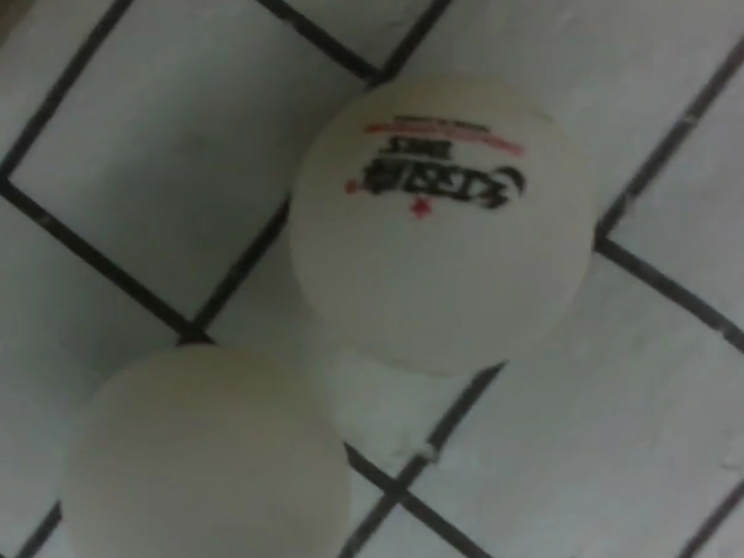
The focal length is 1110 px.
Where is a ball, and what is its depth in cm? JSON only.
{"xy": [207, 487], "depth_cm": 13.8}
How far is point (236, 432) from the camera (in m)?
0.140
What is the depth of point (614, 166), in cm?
16.8
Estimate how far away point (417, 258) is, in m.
0.134
